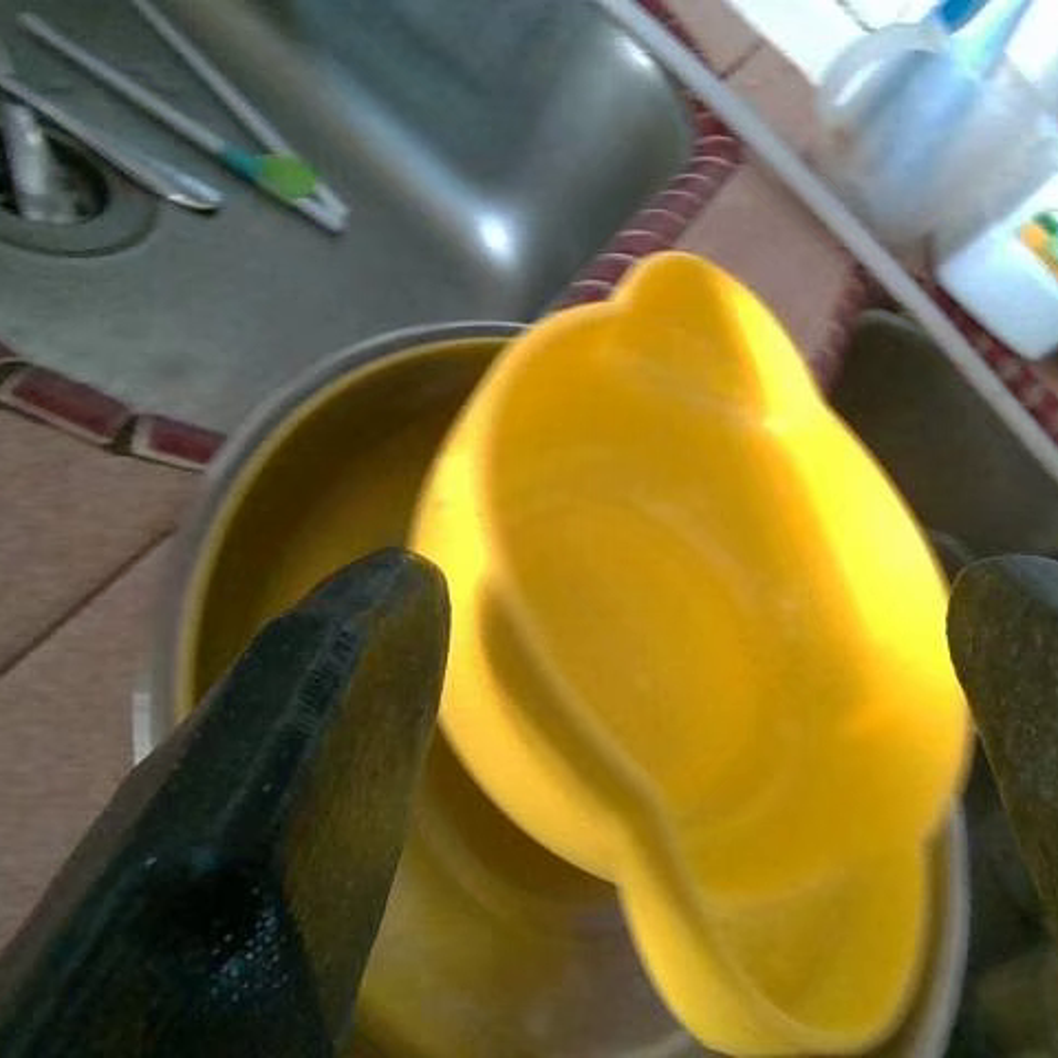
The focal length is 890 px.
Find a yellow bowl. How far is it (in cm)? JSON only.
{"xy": [704, 693], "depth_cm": 19.6}
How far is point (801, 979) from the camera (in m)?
0.138
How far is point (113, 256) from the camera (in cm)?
35.7
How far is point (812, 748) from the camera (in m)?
0.191
